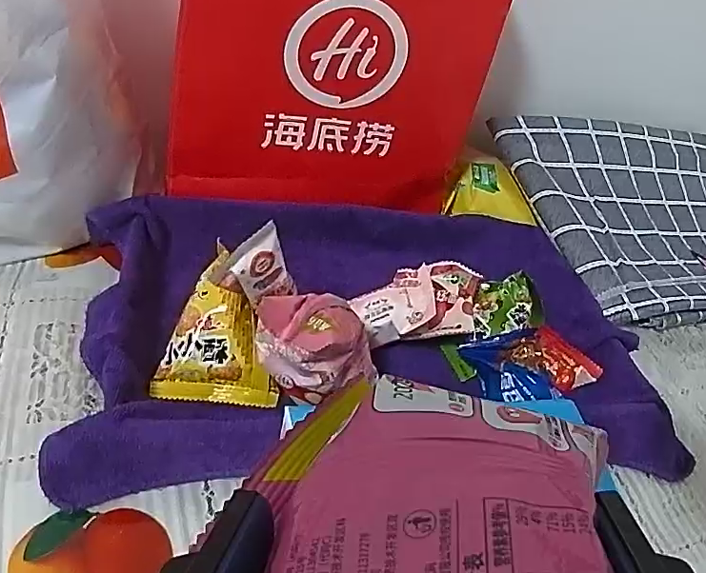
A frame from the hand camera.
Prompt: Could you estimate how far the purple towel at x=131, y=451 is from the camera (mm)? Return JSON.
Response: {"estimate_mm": 251}

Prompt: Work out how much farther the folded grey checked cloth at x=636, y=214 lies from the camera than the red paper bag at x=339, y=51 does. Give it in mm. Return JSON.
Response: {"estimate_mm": 166}

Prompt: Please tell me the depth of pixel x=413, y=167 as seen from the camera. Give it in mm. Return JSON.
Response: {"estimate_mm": 452}

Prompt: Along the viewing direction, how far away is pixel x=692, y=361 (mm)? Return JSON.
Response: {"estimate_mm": 452}

